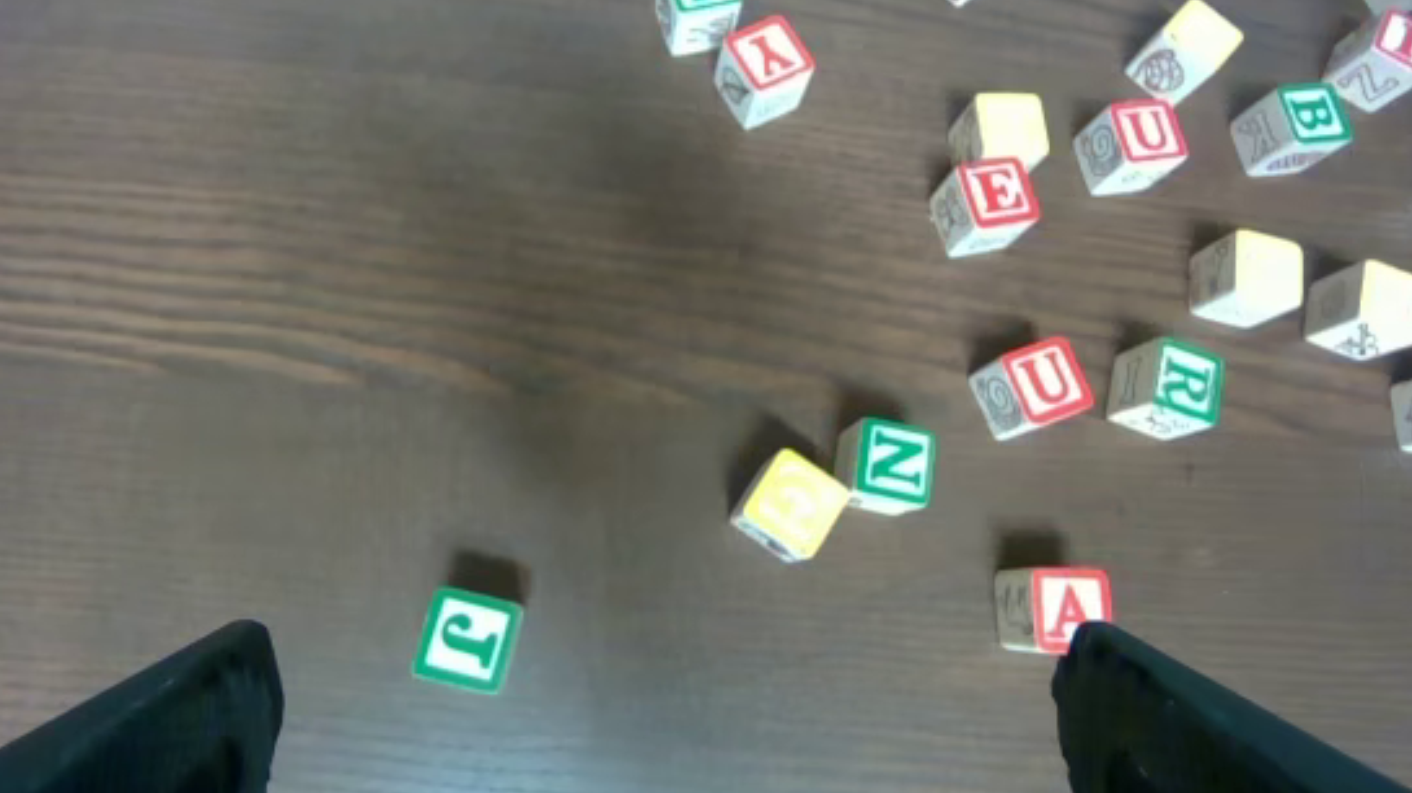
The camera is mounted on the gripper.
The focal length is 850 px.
- Would shifting the yellow block seen at (796, 501) a little to the right in the picture bring it closer to the cube seen at (1193, 45) there?
- Yes
- If the camera wanted to lean toward the cube seen at (1193, 45), which way would it lean, left or right?
- Right
